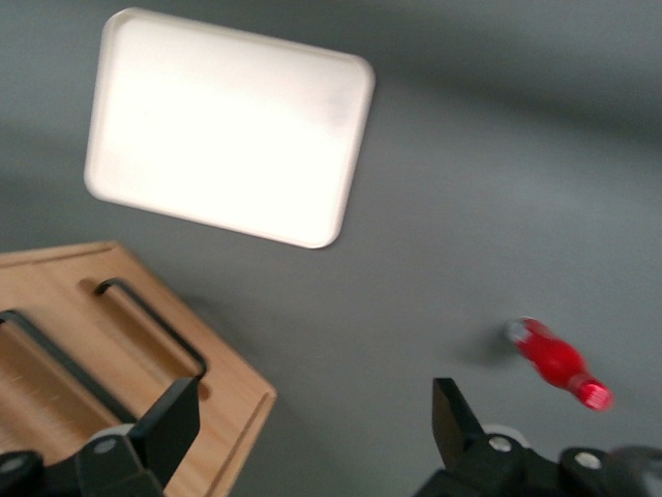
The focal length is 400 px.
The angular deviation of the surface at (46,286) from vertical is 1°.
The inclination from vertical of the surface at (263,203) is 90°.
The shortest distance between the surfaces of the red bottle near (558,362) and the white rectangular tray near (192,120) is 11 in.
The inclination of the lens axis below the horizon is 81°.
